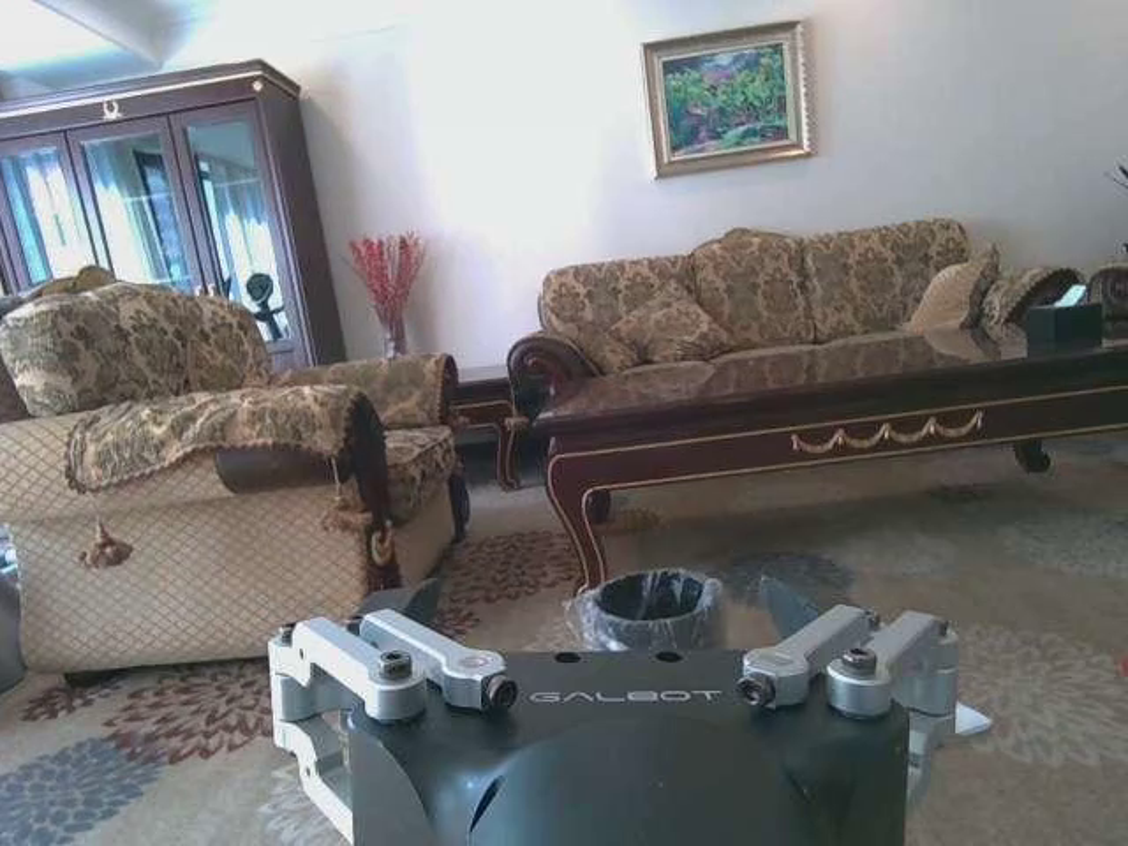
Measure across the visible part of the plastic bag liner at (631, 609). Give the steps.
Physical size ≈ 26.6 cm
Opposite edges: (570, 609), (721, 609)
Apparent size = 721 - 570 = 151 px
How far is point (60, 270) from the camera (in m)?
3.415
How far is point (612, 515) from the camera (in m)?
2.550
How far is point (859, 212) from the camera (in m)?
3.570
